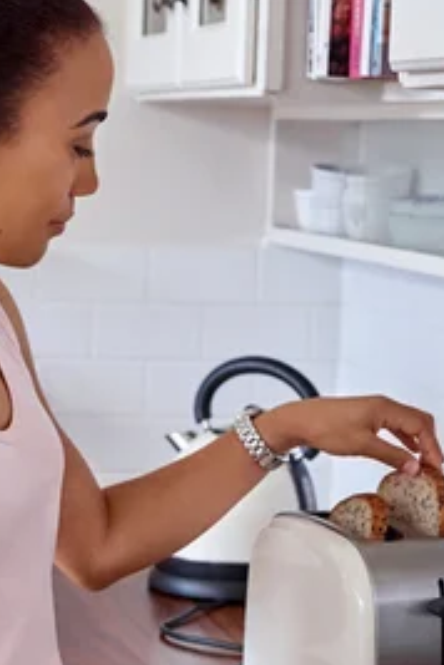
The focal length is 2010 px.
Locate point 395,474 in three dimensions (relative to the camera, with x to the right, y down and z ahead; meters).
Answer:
(0.18, 0.15, 2.07)

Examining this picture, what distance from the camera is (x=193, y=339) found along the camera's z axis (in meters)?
3.59

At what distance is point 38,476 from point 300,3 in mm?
1170

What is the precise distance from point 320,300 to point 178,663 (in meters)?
1.36

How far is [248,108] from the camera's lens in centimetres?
354

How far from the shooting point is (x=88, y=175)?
1672 millimetres

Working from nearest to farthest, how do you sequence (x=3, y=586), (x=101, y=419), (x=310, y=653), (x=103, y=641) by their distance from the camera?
(x=3, y=586) < (x=310, y=653) < (x=103, y=641) < (x=101, y=419)

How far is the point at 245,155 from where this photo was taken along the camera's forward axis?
3597 mm

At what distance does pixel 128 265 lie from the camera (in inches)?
140

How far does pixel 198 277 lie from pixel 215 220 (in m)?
0.11

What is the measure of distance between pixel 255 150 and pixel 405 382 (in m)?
0.66

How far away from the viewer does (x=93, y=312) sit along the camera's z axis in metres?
3.54

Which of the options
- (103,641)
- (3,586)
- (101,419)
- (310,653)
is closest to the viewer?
(3,586)

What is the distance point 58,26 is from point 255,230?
2014mm

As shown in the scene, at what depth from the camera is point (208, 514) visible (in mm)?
2068

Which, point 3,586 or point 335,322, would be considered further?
point 335,322

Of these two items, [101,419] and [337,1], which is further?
[101,419]

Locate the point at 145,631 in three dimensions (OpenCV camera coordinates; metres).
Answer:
(-0.09, 0.37, 2.50)

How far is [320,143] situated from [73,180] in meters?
1.90

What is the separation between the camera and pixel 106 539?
2.02 m

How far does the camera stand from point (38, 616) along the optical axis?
1.69m

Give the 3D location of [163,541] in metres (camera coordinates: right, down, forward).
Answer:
(-0.06, 0.21, 2.05)
